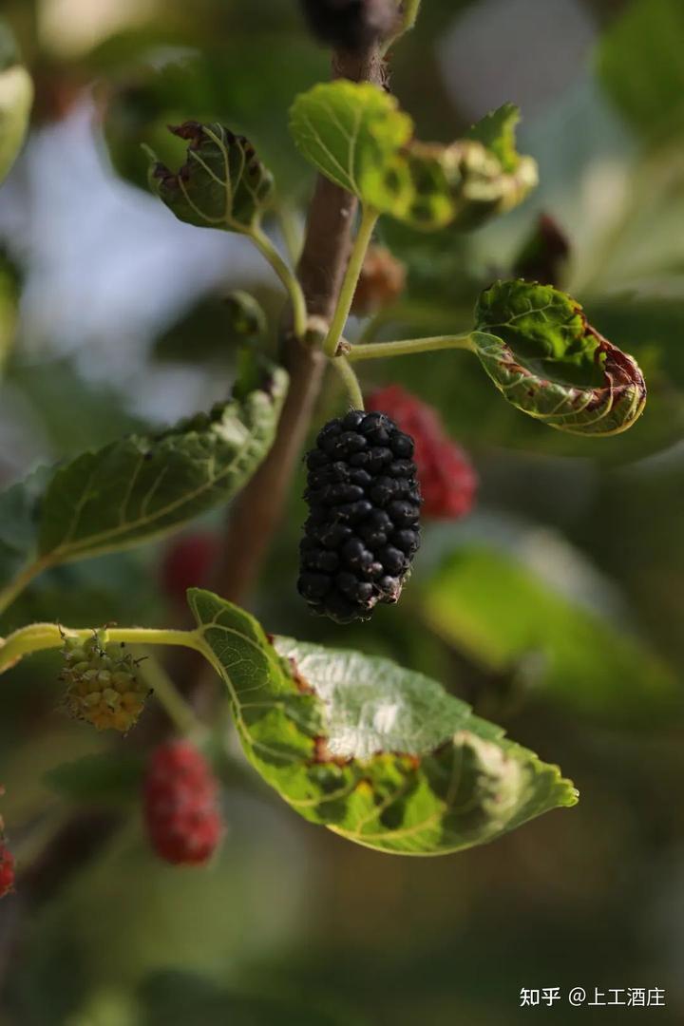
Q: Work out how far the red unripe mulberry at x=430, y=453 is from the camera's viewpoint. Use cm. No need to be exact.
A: 25 cm.
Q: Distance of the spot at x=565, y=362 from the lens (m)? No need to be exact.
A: 0.19 m.
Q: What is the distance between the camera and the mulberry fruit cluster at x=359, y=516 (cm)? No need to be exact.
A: 18 cm.
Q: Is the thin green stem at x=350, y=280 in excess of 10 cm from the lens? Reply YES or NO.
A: YES.
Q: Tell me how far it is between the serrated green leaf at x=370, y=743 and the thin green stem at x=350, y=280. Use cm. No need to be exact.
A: 5 cm.
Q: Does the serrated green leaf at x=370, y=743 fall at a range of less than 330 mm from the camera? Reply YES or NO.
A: YES.
